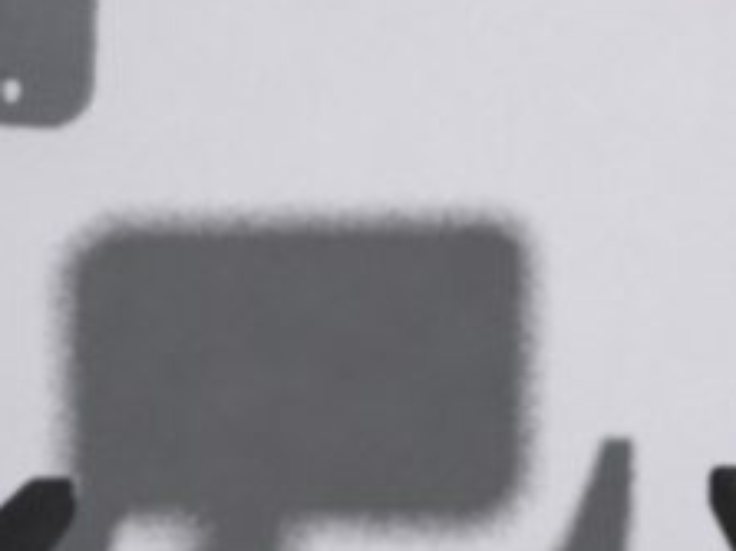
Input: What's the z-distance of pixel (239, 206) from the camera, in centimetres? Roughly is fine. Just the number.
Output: 19
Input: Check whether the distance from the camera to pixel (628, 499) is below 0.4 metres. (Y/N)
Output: Y
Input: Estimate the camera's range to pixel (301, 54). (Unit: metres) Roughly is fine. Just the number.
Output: 0.18
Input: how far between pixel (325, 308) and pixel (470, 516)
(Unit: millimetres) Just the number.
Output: 38
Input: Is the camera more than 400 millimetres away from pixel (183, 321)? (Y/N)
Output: N
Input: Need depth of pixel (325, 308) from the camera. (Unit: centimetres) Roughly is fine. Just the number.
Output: 19
